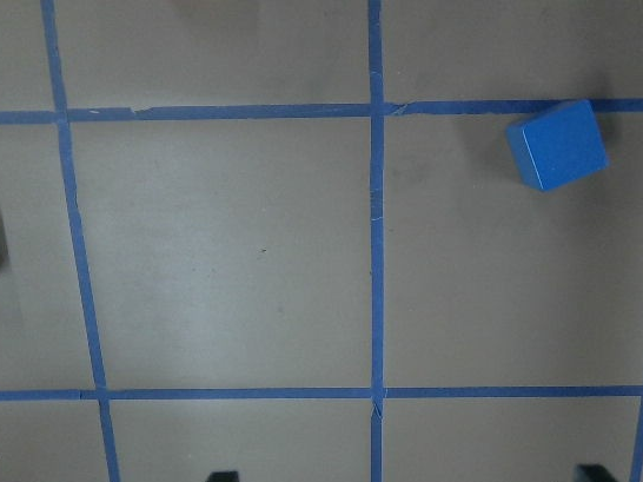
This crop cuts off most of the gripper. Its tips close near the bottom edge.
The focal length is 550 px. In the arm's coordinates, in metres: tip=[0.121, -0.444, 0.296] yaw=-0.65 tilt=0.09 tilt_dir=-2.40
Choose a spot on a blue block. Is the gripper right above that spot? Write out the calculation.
Blue block: at (557, 146)
Where the gripper would land: (383, 278)
Offset right in the picture: about 0.121 m
Offset up in the picture: about 0.102 m
Picture right, in the arm's axes = (cos(yaw), sin(yaw)) = (cos(-0.65), sin(-0.65)) = (0.796, -0.605)
Picture up, in the arm's axes = (-sin(yaw), cos(yaw)) = (0.605, 0.796)
Move = offset right * picture right + offset up * picture up = 0.121 * (0.796, -0.605) + 0.102 * (0.605, 0.796) = (0.158, 0.008) m
Target = tip + move = (0.121, -0.444) + (0.158, 0.008) = (0.279, -0.436) m
Distance to move = sqrt(0.158^2 + 0.008^2) = 0.158 m
Lined up (within 0.02 m)? 0.158 >= 0.02, so no
